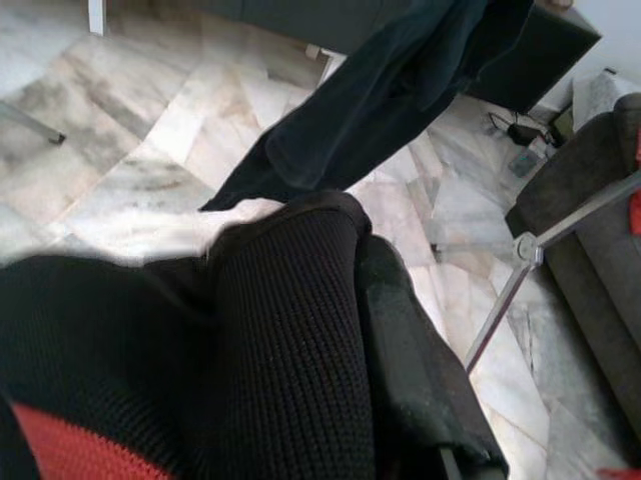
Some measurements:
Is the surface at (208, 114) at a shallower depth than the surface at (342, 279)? No
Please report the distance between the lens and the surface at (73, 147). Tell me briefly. Looks like 95.0cm.
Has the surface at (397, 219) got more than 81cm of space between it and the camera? Yes
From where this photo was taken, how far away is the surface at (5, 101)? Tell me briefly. 95.9cm or so.
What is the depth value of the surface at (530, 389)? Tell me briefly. It's 100.6cm away.
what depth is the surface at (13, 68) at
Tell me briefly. Somewhere near 101.6cm.
